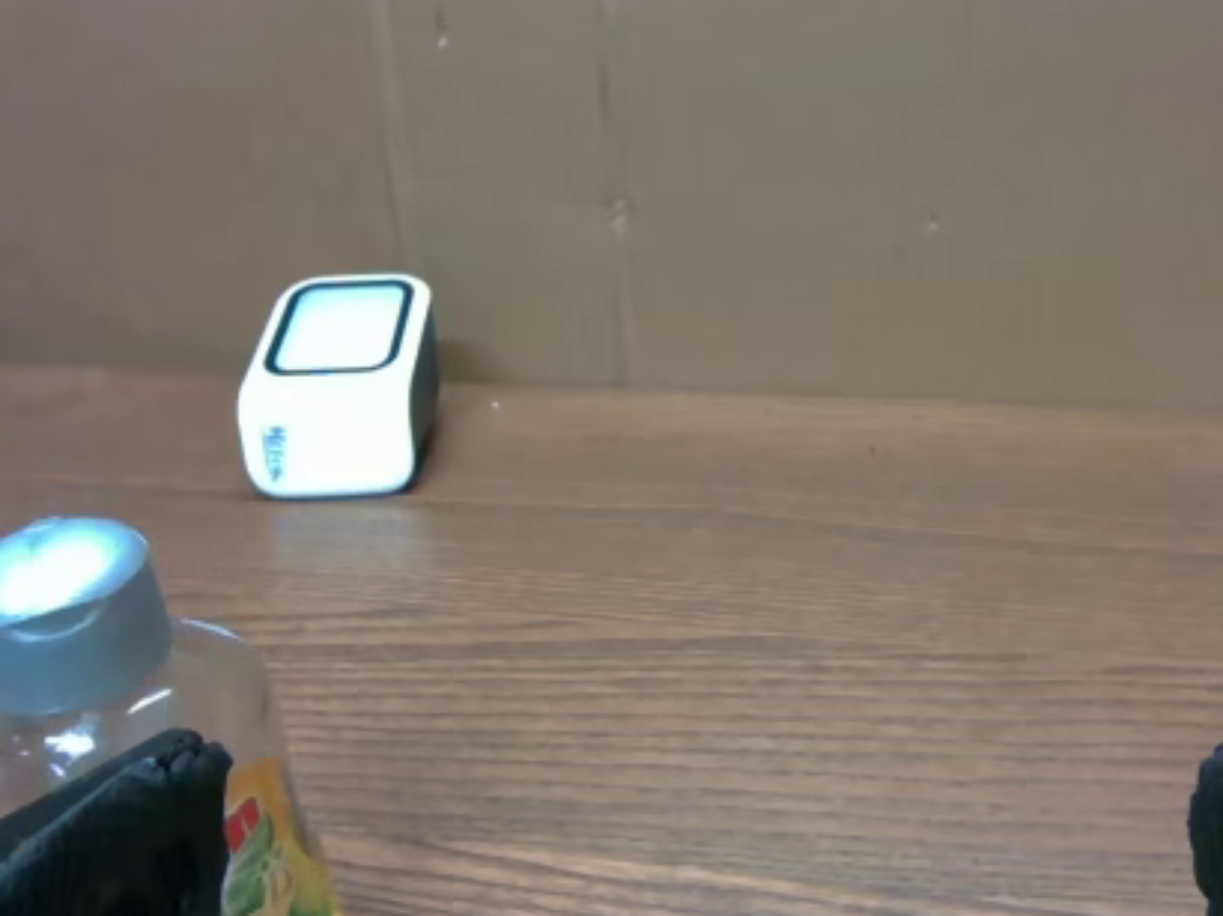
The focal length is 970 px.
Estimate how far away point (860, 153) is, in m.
0.572
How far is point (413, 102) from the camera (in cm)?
59.8
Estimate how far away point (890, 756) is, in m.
0.348
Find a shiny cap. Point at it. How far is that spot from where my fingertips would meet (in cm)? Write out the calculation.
Where the fingertips would meet: at (729, 787), depth ≈ 9.5 cm
Shiny cap: at (61, 613), depth ≈ 17.3 cm
Forward = object depth - fingertip depth = 17.3 - 9.5 = 7.8 cm
Right of the fingertips ≈ -12.1 cm
Down from the fingertips ≈ -0.2 cm
Total distance = √(forward² + right² + down²) = √(7.8² + (-12.1)² + (-0.2)²) = 14.4 cm
